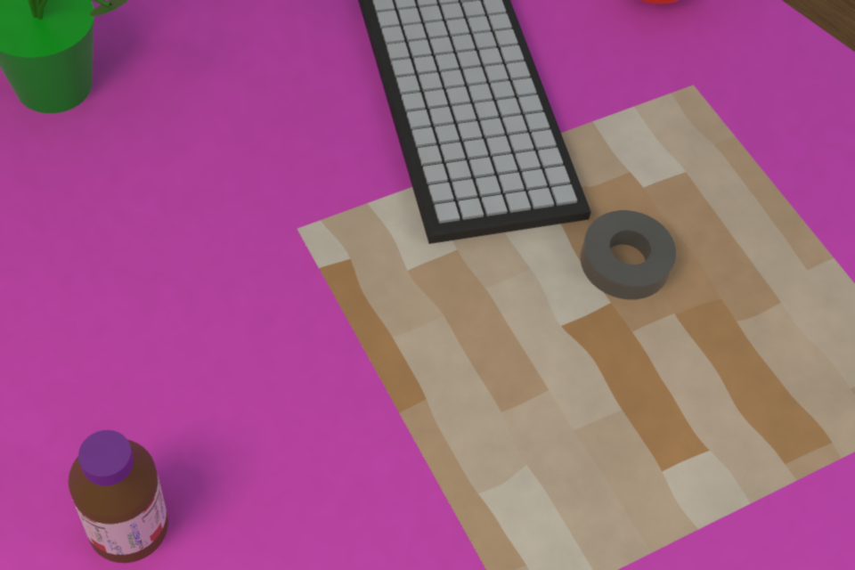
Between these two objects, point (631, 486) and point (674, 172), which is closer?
point (631, 486)

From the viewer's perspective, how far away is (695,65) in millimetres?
1087

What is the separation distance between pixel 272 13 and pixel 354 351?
0.346m

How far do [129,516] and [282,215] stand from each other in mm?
298

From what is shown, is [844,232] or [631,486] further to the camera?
[844,232]

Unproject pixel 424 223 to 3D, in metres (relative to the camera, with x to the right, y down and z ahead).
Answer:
(-0.002, -0.048, 0.962)

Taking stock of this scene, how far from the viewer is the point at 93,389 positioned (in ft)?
2.854

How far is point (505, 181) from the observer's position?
3.207 feet

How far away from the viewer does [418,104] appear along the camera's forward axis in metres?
1.015

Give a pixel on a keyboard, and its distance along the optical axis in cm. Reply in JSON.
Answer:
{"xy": [472, 118], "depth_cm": 101.1}

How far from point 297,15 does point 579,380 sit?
418 mm

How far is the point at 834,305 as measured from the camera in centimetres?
95.7

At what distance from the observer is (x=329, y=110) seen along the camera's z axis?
1.027 meters

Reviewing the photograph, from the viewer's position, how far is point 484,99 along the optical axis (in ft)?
3.358

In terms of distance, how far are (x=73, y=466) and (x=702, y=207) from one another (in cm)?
52.8

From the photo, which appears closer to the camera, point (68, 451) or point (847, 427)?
point (68, 451)

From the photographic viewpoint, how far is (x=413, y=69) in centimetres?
104.0

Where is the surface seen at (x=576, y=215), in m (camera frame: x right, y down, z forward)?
(0.116, -0.055, 0.972)
